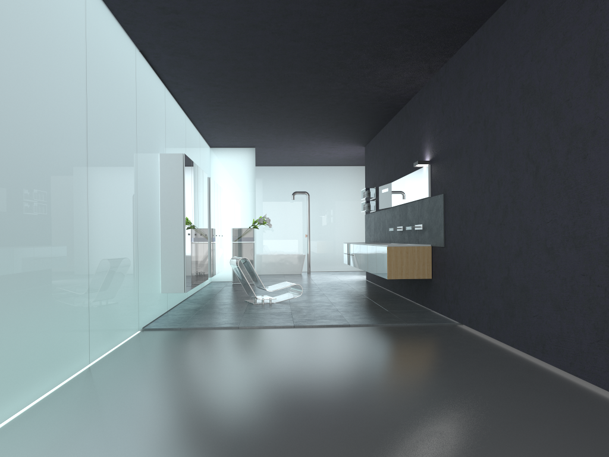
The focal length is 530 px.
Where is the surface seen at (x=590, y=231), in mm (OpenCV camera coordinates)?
(2315, -71, 4263)

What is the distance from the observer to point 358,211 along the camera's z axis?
62.0 feet

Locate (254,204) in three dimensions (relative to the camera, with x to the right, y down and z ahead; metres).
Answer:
(-1.42, -1.00, 14.88)

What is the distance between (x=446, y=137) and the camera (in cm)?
785

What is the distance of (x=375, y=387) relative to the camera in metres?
4.34

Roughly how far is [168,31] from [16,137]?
3353 millimetres

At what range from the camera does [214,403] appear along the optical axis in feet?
13.0

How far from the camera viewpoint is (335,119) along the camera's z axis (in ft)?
37.6

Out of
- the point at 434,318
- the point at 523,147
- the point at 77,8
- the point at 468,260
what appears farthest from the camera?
the point at 434,318

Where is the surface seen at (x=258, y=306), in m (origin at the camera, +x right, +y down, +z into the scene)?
(-0.82, 1.18, 9.35)

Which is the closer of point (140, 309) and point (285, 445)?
point (285, 445)

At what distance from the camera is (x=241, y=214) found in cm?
1486

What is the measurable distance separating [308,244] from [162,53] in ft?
37.0

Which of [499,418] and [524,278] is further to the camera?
[524,278]

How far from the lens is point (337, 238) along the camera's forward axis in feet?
61.9

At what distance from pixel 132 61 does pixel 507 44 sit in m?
4.58

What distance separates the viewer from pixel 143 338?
658 centimetres

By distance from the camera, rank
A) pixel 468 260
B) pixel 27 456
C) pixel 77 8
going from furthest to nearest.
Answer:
pixel 468 260, pixel 77 8, pixel 27 456

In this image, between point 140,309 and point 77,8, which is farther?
point 140,309

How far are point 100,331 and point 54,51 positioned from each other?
274 centimetres

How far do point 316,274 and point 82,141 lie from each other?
12.8m

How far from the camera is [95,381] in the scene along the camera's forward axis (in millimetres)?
4584

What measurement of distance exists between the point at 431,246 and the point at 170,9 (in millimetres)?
5226
